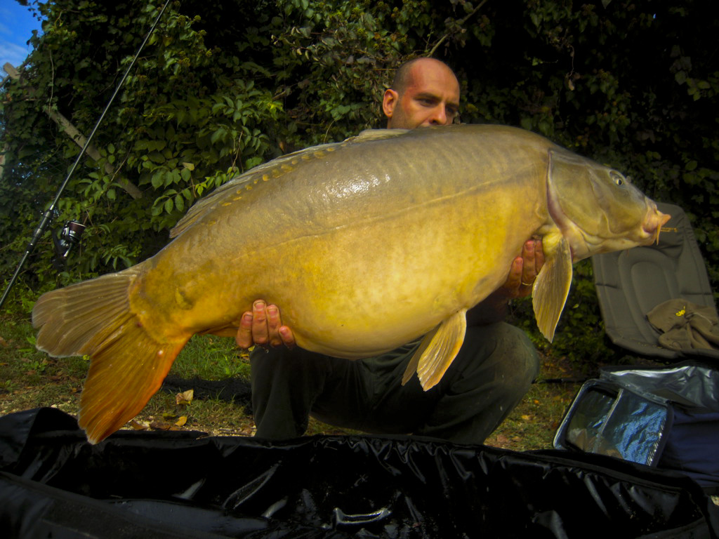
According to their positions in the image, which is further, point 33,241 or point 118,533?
point 33,241

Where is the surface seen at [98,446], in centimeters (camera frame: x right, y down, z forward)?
(-59, 40, 126)

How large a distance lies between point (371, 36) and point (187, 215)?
2.02 metres

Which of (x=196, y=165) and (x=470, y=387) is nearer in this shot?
(x=470, y=387)

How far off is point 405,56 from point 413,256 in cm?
211

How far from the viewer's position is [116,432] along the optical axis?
1.33 metres

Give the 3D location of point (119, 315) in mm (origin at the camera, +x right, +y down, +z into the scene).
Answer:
(-495, 95, 1156)

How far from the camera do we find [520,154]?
127 cm

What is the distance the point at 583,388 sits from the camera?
2.20m

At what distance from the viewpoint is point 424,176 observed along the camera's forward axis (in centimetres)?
119

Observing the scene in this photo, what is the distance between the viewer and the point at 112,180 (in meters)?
3.21

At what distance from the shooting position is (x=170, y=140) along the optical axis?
3.07 meters

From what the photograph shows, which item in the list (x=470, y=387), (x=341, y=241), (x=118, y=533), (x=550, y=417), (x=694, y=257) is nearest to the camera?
(x=118, y=533)

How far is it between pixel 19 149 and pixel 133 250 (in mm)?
1184

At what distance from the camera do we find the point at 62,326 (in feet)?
3.63

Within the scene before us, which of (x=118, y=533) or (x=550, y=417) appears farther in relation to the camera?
(x=550, y=417)

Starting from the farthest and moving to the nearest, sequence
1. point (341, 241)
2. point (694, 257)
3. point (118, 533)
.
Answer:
point (694, 257), point (341, 241), point (118, 533)

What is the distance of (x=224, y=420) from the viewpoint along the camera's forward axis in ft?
7.11

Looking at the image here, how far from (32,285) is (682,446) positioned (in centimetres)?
369

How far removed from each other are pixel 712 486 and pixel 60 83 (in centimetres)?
389

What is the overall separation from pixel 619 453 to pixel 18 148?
12.7 ft

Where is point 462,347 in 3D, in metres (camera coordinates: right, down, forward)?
(0.32, 0.24, 1.74)

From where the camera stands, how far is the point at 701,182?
353 centimetres
